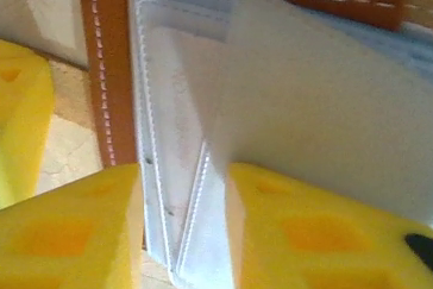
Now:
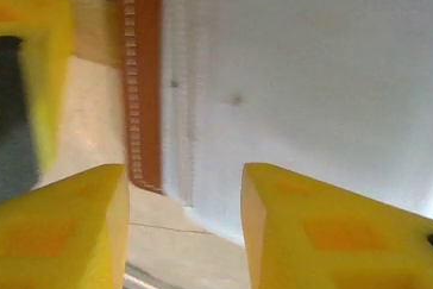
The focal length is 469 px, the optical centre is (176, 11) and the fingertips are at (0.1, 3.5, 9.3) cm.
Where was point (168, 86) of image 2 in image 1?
[144, 161]
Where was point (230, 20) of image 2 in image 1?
[194, 115]
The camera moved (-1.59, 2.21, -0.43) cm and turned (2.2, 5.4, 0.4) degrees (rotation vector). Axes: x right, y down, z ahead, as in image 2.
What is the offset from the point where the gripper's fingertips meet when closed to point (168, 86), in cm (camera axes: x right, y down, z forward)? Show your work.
In image 1: (144, 161)
Lens distortion: small
With the camera's turn undone = (144, 161) rotated by (-2.2, -5.4, -0.4) degrees = (100, 183)
Shift in y = 183 - 86 = 97 px
Pixels from centre = 183 - 11 = 172 px
Depth = (focal length * move down - pixels from centre * move ahead) / shift = (469 * 2.21 - 172 * (-0.43)) / 97 = (1036.49 - (-73.96)) / 97 = 1110.45 / 97 = 11.4 cm
Right of the camera = (x - centre x) * depth / focal length = (168 - 176) * 11.4 / 469 = -0.2 cm
Down from the camera = (y - centre y) * depth / focal length = (86 - 11) * 11.4 / 469 = 1.8 cm
Offset = (right, down, depth) - fingertips = (-0.2, 1.8, 11.4) - (0.1, 3.5, 9.3) = (-0.3, -1.7, 2.1) cm
Between the fingers? no
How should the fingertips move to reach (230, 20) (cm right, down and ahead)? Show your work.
In image 1: (194, 115)
Lens distortion: small
With the camera's turn undone = (194, 115) rotated by (-2.2, -5.4, -0.4) degrees = (151, 134)
Shift in y = 134 - 20 = 114 px
Pixels from centre = 134 - 11 = 123 px
Depth = (focal length * move down - pixels from centre * move ahead) / shift = (469 * 2.21 - 123 * (-0.43)) / 114 = (1036.49 - (-52.89)) / 114 = 1089.38 / 114 = 9.6 cm
Right of the camera = (x - centre x) * depth / focal length = (230 - 176) * 9.6 / 469 = 1.1 cm
Down from the camera = (y - centre y) * depth / focal length = (20 - 11) * 9.6 / 469 = 0.2 cm
Offset = (right, down, depth) - fingertips = (1.1, 0.2, 9.6) - (0.1, 3.5, 9.3) = (1.0, -3.3, 0.3) cm
Between the fingers? no
